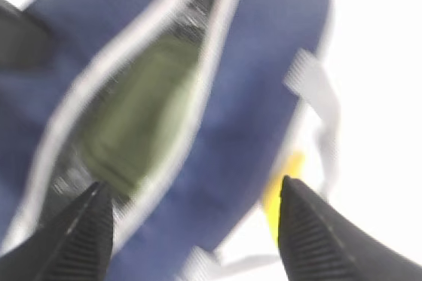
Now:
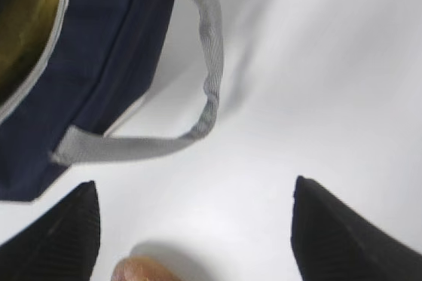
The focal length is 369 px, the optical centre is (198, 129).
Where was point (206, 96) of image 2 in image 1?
hidden
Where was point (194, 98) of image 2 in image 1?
hidden
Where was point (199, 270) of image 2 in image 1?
out of view
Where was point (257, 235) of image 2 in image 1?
out of view
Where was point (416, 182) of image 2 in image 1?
out of view
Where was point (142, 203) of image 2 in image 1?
out of view
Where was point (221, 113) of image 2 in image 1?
hidden
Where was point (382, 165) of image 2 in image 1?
out of view
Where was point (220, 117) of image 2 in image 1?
out of view
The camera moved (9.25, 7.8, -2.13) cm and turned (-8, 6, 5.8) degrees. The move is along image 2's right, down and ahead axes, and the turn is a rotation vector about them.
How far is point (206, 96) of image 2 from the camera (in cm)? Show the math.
Match in image 1: hidden, so can't triangulate
Depth: about 34.2 cm
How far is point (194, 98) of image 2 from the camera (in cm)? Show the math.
Match in image 1: hidden, so can't triangulate
Depth: about 34.5 cm
